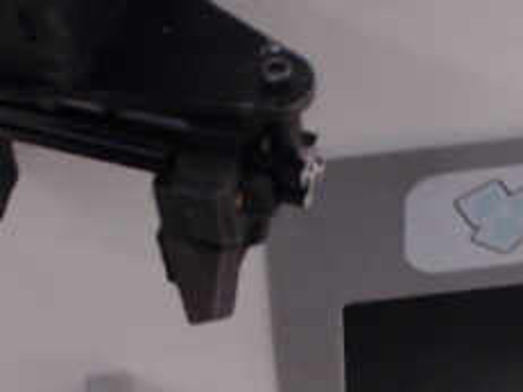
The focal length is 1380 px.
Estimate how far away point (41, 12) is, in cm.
21.7
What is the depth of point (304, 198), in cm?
25.0
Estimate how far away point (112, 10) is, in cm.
23.6
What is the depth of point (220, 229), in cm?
24.7
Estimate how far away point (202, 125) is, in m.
0.241
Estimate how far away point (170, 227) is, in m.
0.252
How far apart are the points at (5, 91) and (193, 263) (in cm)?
4.9
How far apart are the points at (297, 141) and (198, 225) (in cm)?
2.4
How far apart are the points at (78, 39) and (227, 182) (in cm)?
3.5
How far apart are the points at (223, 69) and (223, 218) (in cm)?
2.7
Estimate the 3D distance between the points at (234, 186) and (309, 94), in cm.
2.3
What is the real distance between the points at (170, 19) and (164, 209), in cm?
3.4
